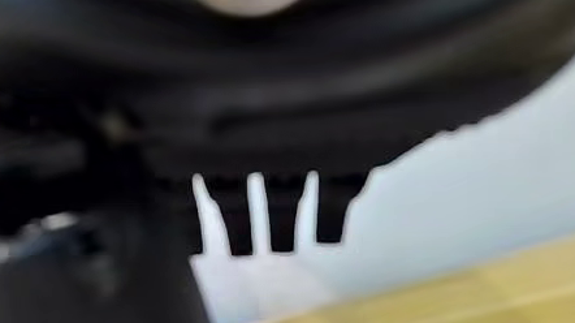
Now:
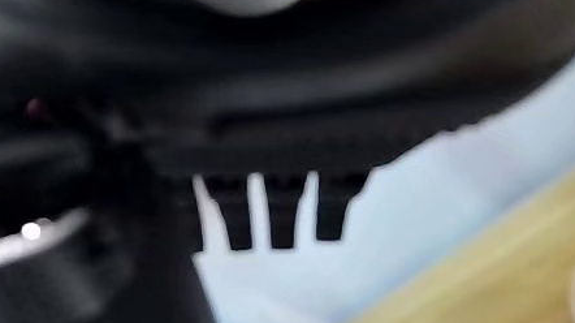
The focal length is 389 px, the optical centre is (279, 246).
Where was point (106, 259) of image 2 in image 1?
on the gripper
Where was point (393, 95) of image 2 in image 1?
on the gripper
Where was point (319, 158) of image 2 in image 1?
on the gripper
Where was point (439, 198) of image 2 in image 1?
out of view
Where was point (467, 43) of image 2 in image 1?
on the gripper
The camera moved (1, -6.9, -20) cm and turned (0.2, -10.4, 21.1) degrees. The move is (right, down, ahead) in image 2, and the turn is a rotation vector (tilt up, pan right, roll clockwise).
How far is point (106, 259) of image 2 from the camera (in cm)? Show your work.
Same point in image 1: it moves with the camera, so can't triangulate
Depth: about 5.7 cm
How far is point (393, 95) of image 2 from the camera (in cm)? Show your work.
Same point in image 1: it moves with the camera, so can't triangulate
Depth: about 5.2 cm
